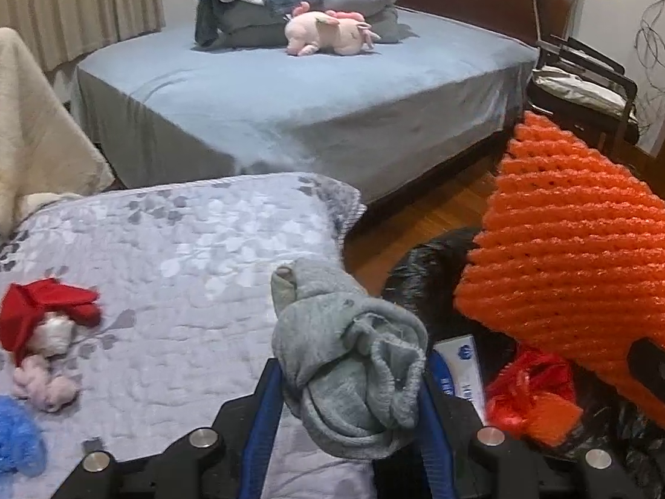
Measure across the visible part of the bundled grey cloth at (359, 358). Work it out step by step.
Actual span ~ 4.5 cm
Endpoints: (277, 359), (426, 358)
Apparent span = sqrt((426 - 277)**2 + (359 - 358)**2) = 149 px
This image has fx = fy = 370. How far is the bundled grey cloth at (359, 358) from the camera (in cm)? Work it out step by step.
Depth = focal length * actual span / apparent span = 370 * 4.5 / 149 = 11.2 cm
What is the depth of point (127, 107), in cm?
97.2
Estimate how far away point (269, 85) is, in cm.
82.8
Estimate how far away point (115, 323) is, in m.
0.310
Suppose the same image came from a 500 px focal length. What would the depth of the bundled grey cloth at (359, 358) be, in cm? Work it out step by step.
Depth = focal length * actual span / apparent span = 500 * 4.5 / 149 = 15.1 cm
